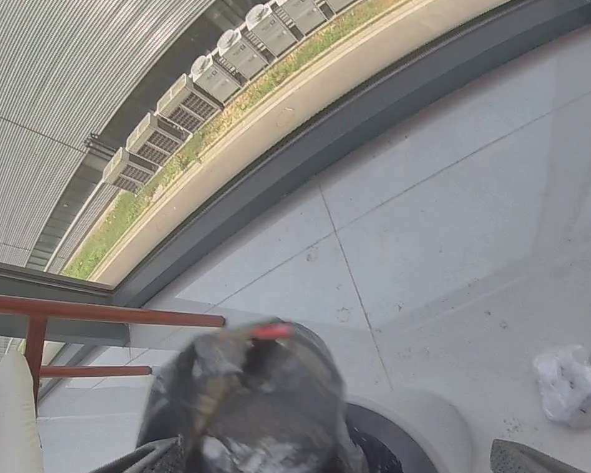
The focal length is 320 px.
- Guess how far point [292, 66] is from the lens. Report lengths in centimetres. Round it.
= 56
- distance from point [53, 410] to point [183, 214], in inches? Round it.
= 59
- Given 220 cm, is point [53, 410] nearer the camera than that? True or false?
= true
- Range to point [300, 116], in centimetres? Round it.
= 64
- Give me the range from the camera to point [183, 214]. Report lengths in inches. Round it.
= 31
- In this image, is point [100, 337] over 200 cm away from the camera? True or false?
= false
